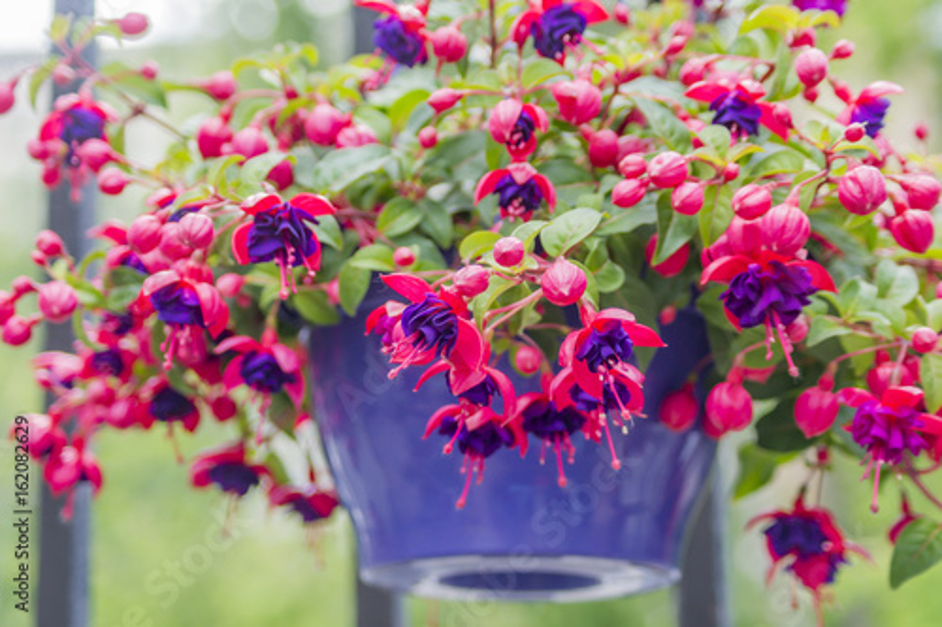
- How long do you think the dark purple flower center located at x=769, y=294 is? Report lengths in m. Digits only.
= 0.042
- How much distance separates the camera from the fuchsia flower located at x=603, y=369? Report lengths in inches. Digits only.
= 30.0
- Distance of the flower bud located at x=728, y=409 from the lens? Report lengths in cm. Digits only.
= 85.6
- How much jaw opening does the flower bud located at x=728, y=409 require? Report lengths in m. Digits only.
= 0.023
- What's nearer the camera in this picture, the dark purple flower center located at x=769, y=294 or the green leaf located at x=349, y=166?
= dark purple flower center
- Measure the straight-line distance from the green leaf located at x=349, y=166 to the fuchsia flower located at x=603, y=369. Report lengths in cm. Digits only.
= 20.5
